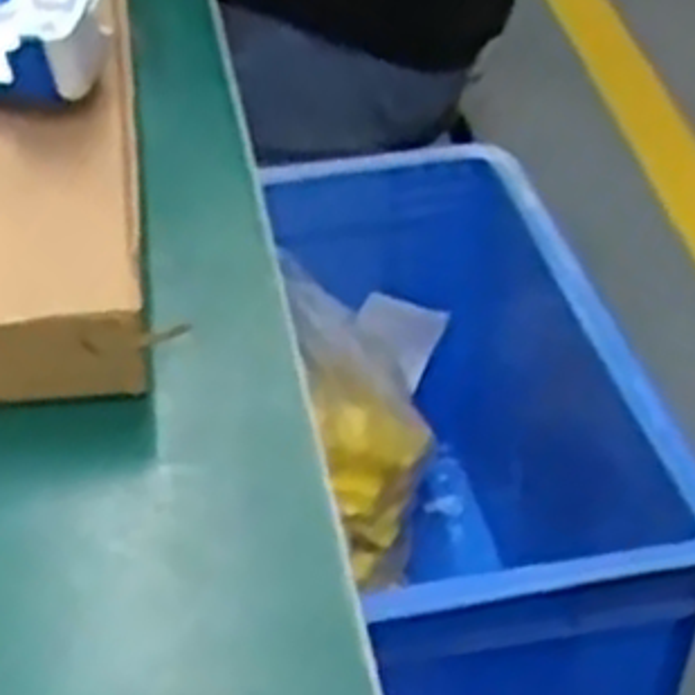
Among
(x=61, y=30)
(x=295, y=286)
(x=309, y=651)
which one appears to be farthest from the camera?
(x=295, y=286)

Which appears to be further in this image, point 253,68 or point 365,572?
point 253,68

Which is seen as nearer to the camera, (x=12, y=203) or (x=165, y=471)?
(x=165, y=471)

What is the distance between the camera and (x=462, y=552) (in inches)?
45.97

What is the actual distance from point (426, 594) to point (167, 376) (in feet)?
0.72

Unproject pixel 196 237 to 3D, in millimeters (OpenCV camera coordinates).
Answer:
(-73, -53, 719)

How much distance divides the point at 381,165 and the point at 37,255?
0.36 m

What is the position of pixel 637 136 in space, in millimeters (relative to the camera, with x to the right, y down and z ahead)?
(416, -301, 2194)

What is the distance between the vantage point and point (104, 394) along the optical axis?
2.045 ft

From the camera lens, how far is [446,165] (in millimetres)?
1074

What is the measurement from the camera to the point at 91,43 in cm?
76.2

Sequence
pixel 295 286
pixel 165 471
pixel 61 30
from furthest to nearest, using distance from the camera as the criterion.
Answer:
pixel 295 286, pixel 61 30, pixel 165 471

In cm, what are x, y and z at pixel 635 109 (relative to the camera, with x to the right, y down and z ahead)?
(42.2, -34.8, 224.9)

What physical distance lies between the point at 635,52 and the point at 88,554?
196.9cm

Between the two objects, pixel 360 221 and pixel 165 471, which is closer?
pixel 165 471

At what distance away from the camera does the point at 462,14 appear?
1396 millimetres

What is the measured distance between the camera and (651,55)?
7.942ft

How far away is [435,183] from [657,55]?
1443 millimetres

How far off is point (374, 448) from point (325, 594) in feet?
1.66

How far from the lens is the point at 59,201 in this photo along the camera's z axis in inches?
29.86

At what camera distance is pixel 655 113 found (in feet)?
7.26

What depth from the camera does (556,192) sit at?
88.58 inches

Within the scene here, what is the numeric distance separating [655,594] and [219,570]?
325mm
